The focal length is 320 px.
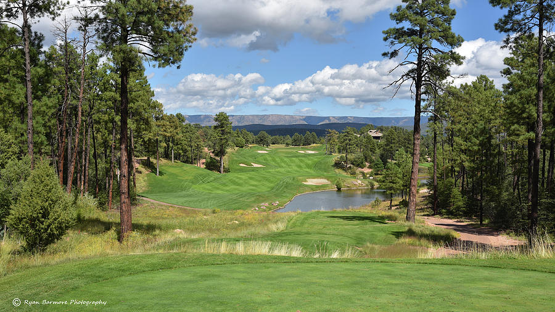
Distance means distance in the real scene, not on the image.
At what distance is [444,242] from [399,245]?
3.51m

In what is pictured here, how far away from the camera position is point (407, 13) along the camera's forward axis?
66.4 ft

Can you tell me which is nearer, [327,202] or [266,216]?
[266,216]

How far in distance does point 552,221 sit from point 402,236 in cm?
961

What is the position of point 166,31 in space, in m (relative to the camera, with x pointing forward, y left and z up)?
(16.58, 5.76, 6.47)

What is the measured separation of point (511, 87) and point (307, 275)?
1089 inches

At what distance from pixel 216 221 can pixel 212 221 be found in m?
0.31

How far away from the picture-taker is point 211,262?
10.2 meters

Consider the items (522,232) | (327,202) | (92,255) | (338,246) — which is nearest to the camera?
(92,255)

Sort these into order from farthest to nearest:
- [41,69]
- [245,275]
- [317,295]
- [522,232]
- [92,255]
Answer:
[41,69]
[522,232]
[92,255]
[245,275]
[317,295]

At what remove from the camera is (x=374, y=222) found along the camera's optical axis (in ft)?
76.4

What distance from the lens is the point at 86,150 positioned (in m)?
45.2

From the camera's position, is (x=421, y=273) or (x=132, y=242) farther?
(x=132, y=242)

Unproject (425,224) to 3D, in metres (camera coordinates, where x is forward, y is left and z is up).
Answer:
(23.38, -10.84, -5.05)

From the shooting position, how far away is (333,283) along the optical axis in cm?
736

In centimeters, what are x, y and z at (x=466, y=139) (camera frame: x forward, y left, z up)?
(3881, -2303, 199)

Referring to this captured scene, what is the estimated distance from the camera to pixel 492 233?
2428cm

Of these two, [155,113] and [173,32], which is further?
[155,113]

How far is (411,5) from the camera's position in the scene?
808 inches

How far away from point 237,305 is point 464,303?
3957mm

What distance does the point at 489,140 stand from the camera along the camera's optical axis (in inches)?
1318

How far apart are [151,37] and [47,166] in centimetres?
786

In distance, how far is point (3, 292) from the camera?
23.1 feet
